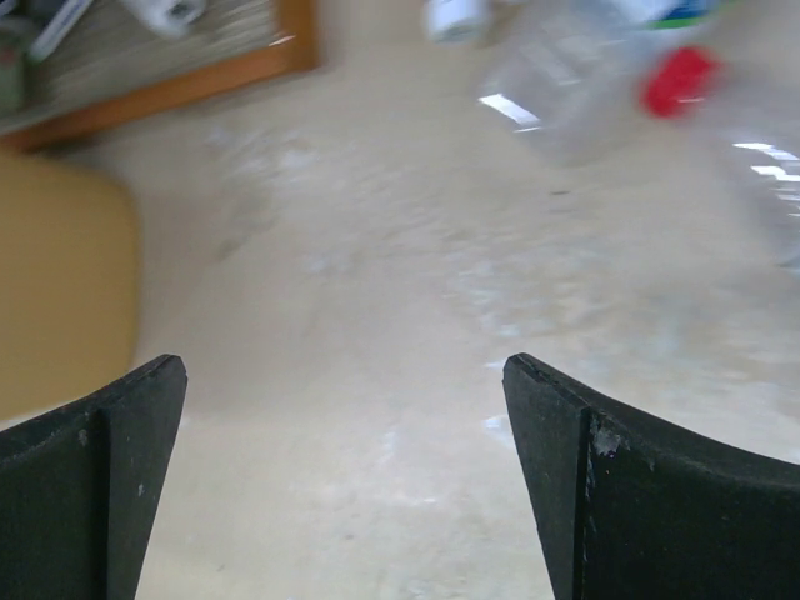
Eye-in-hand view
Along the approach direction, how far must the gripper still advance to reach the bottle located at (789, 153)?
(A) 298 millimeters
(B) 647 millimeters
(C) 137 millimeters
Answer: (C)
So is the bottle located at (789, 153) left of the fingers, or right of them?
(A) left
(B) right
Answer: (B)
